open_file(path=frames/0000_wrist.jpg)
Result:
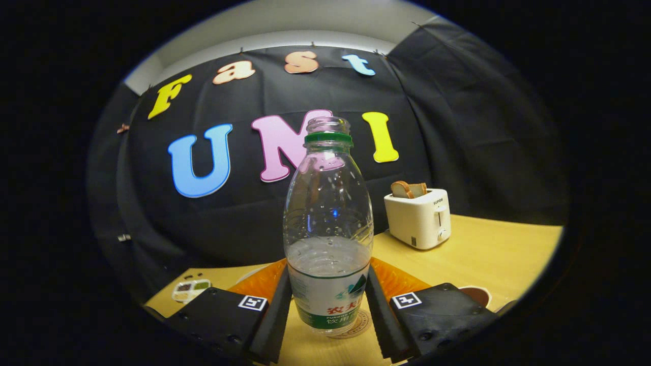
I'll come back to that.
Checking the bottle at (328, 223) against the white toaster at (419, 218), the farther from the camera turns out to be the white toaster.
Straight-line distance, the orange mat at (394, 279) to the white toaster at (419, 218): 322 mm.
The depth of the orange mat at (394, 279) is 93 mm.
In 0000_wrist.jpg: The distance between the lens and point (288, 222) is 102 mm.
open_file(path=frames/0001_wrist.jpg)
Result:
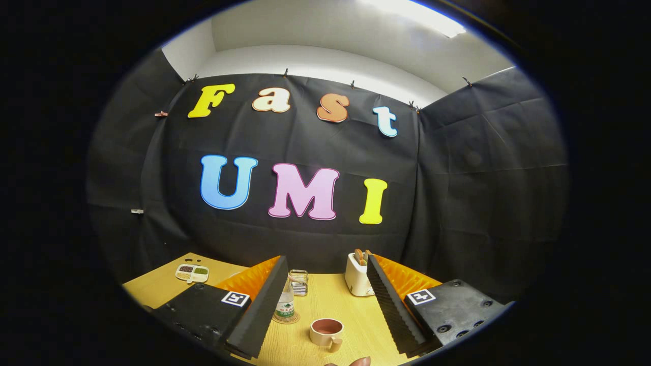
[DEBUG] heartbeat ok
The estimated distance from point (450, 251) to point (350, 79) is 1614 mm.
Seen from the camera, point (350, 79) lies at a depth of 1121 mm.
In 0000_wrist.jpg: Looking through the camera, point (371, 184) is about 687 mm away.
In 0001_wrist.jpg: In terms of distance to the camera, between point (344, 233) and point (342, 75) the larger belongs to point (342, 75).
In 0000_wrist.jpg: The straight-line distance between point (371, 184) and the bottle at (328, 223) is 620 mm.
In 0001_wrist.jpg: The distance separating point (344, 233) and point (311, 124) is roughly 718 mm.
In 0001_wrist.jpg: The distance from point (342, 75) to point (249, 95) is 850 mm.
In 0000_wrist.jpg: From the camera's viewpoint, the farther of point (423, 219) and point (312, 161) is point (423, 219).
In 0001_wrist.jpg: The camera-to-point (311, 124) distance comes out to 883 mm.
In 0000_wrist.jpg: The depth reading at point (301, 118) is 624 mm.
